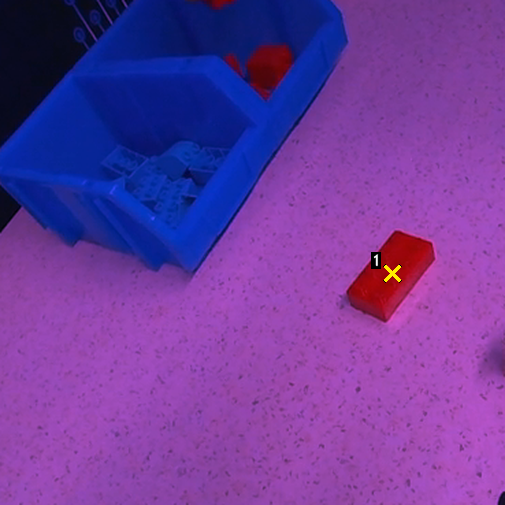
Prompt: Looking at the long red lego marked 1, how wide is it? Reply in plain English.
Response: The span of the long red lego marked 1 from edge to edge is 36 mm.

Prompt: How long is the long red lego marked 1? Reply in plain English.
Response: At full length, the long red lego marked 1 measures close to 66 mm.

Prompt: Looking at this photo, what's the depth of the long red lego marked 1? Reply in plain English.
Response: The picture puts the long red lego marked 1 at a depth of 376 mm.

